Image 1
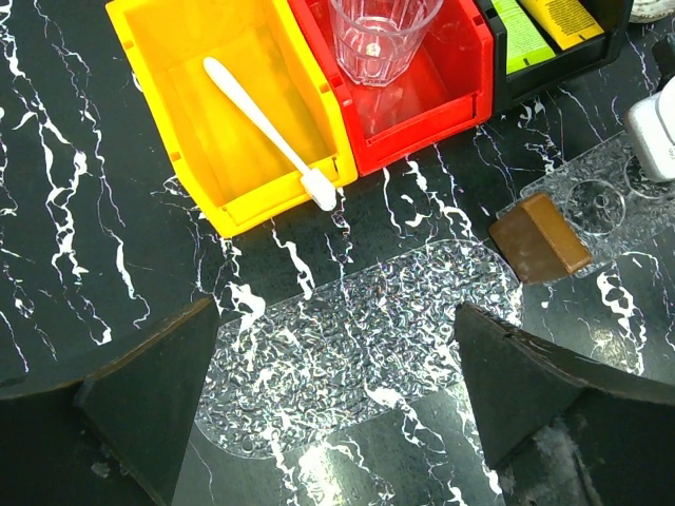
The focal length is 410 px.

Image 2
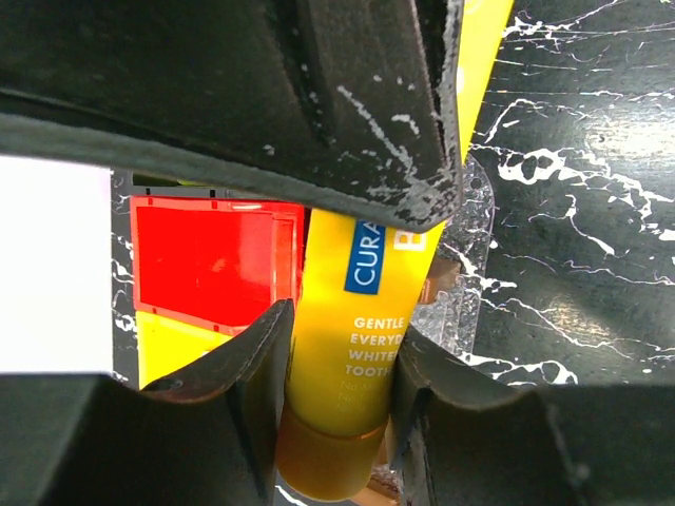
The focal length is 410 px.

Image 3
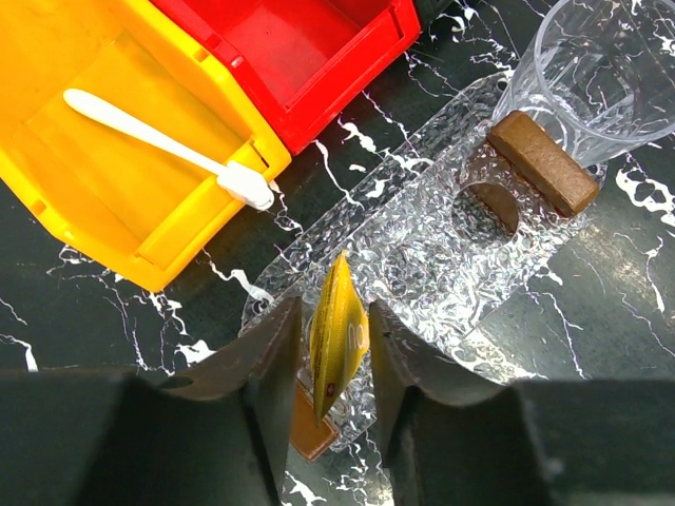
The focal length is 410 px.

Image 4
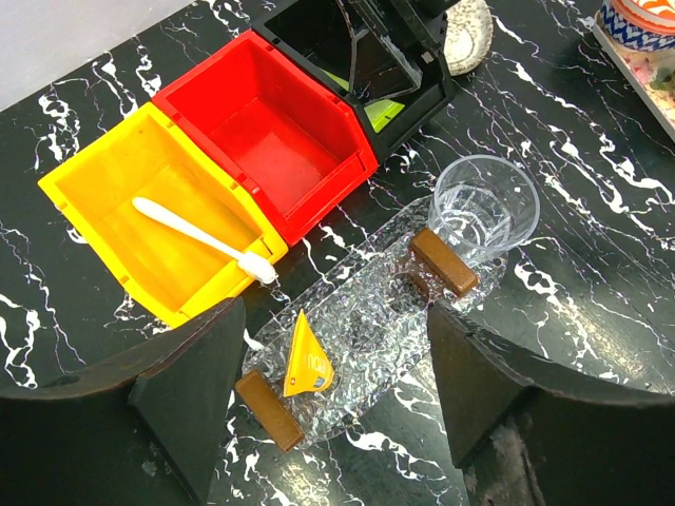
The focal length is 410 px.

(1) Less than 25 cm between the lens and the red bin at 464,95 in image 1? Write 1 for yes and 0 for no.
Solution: 0
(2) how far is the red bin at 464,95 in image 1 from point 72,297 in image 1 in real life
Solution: 36.7 cm
